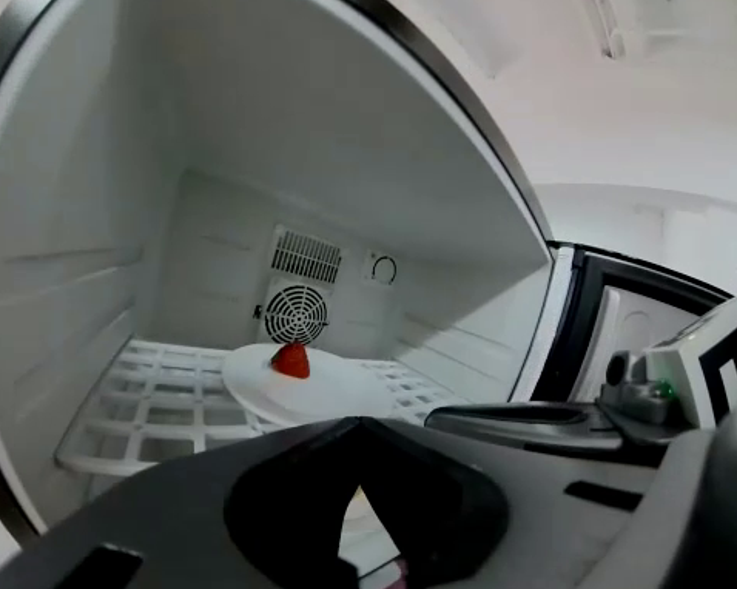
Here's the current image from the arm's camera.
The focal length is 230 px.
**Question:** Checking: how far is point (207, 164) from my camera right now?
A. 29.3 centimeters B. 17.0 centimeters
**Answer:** B

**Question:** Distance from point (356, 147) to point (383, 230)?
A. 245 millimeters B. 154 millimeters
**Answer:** B

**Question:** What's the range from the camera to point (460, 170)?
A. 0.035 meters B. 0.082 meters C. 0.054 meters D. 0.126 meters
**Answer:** D

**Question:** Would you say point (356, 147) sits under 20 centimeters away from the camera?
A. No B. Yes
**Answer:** B

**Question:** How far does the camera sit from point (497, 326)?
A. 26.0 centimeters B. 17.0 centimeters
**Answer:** A

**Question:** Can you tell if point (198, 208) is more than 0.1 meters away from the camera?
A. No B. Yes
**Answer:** B

